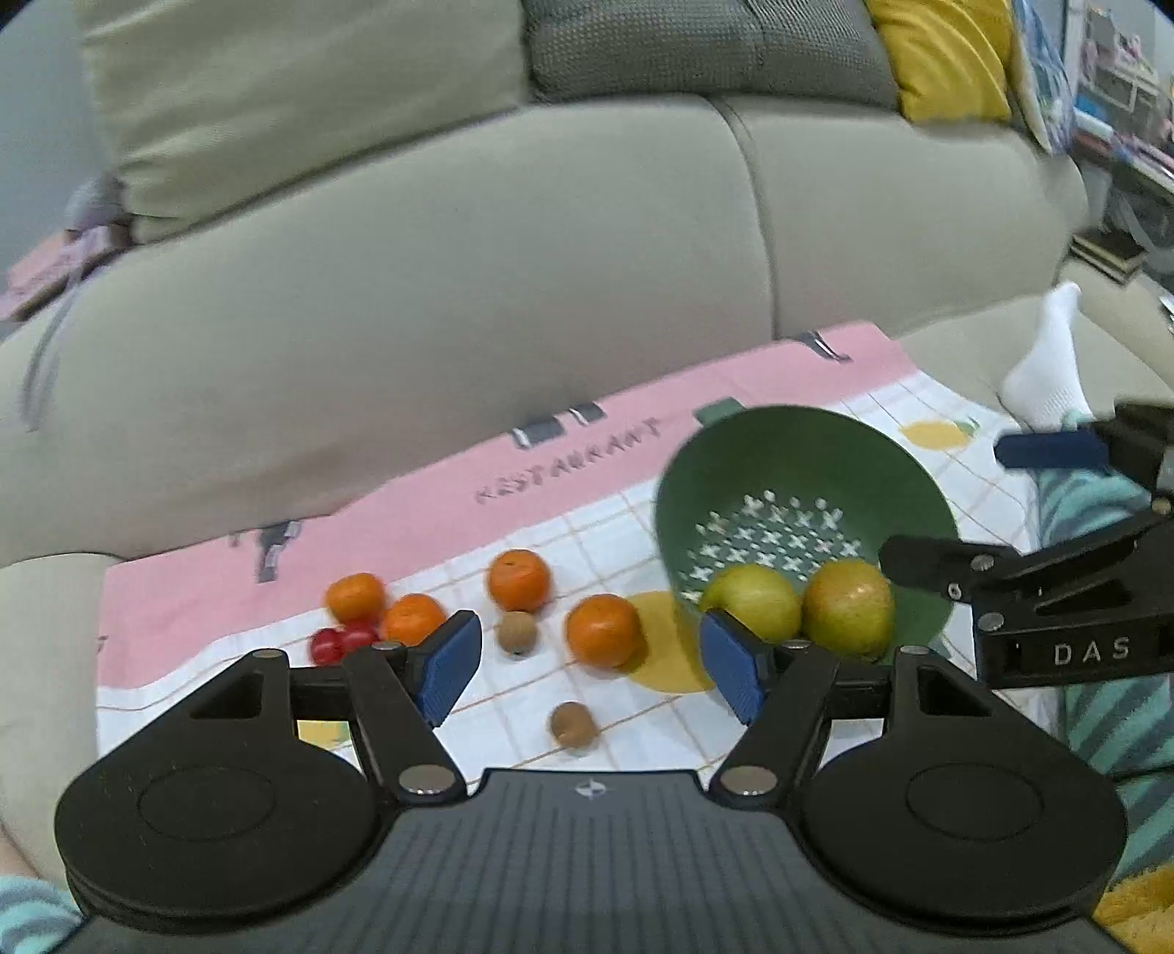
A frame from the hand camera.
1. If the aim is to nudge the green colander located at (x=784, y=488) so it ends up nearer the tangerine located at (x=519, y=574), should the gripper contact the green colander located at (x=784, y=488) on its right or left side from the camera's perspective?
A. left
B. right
B
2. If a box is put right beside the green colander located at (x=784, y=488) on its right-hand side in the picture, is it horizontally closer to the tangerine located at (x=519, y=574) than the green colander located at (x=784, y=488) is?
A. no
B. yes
A
